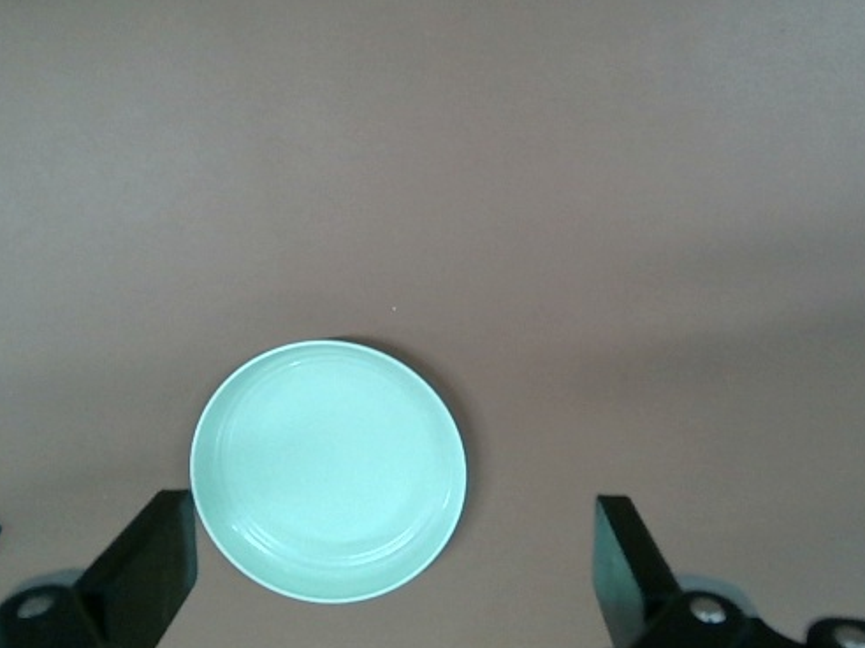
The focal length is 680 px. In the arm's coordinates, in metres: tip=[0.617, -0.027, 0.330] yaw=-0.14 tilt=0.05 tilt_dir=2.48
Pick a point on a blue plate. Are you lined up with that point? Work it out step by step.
Blue plate: pixel (329, 453)
Going straight down, the gripper lands at: (446, 303)
Error right in the image ≈ -0.089 m
Error up in the image ≈ -0.114 m
Image right, in the arm's axes = (cos(yaw), sin(yaw)) = (cos(-0.14), sin(-0.14)) = (0.990, -0.140)
Image up, in the arm's axes = (-sin(yaw), cos(yaw)) = (0.140, 0.990)
Move = error right * image right + error up * image up = -0.089 * (0.990, -0.140) + (-0.114) * (0.140, 0.990) = (-0.104, -0.100) m
Goal = tip + move = (0.617, -0.027) + (-0.104, -0.100) = (0.513, -0.127) m
Length of the move = sqrt((-0.104)^2 + (-0.100)^2) = 0.144 m
Lined up (within 0.02 m)? 0.144 >= 0.02, so no
